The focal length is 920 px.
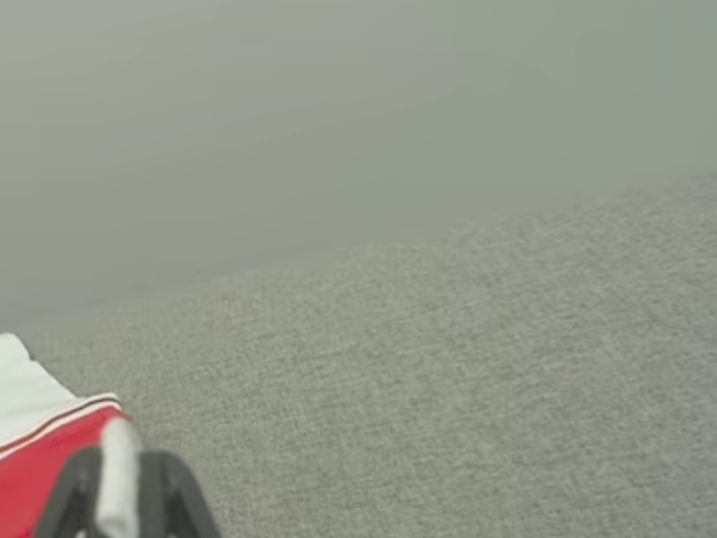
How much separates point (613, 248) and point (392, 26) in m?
0.329

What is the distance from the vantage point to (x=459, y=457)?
0.843 ft

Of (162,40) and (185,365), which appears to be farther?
(162,40)

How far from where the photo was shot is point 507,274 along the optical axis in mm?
351

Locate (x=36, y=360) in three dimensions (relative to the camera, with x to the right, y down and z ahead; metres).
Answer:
(-0.121, 0.033, 0.338)

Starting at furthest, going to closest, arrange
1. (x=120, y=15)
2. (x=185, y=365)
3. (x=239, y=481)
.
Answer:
1. (x=120, y=15)
2. (x=185, y=365)
3. (x=239, y=481)

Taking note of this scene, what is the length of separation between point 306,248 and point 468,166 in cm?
12.3

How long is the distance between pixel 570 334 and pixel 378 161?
39.3 cm

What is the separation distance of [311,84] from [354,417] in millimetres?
410

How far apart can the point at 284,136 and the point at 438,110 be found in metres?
0.104

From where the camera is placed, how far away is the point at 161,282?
68.5 centimetres

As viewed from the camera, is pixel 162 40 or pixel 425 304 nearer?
pixel 425 304

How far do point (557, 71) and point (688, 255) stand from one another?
36.3 cm

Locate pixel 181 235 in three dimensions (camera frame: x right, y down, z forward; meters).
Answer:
(-0.127, -0.027, 0.675)

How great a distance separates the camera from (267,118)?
2.142 ft

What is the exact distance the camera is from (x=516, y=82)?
68.5 centimetres

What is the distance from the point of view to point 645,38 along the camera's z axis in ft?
2.277

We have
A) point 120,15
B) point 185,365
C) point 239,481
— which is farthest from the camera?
point 120,15

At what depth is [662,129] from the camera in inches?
28.56

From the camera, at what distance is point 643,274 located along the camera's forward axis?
339 mm

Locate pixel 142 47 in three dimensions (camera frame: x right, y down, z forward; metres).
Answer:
(-0.140, -0.146, 0.611)

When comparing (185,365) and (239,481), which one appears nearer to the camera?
(239,481)

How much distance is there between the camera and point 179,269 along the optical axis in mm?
685
